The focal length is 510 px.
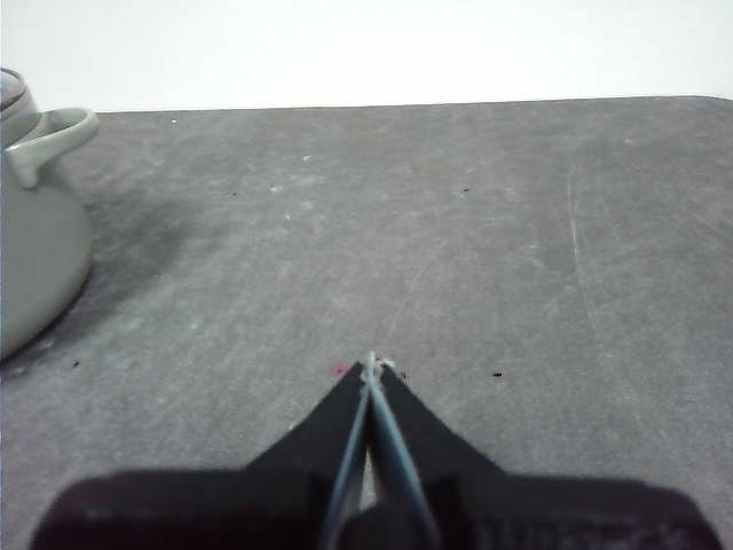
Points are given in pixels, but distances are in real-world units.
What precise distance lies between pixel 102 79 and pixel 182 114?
0.399 feet

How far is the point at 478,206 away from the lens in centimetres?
45.5

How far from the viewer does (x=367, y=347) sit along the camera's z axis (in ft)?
1.01

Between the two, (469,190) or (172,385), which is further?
(469,190)

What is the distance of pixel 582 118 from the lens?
2.106ft

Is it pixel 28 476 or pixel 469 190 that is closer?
pixel 28 476

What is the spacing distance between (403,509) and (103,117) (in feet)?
2.60

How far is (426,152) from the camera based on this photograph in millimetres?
569

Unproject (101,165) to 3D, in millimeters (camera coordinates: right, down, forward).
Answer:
(-303, -119, 574)

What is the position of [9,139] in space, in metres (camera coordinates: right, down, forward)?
(-0.199, -0.073, 0.281)

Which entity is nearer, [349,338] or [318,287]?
[349,338]

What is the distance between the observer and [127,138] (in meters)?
0.65

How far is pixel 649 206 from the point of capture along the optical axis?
441 mm

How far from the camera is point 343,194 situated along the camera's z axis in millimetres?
490

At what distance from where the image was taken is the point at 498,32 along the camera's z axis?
2.161 ft

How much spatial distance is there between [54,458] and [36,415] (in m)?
0.04

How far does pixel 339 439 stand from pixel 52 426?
9.74 inches

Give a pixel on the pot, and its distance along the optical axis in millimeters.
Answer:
(34, 229), 298 millimeters
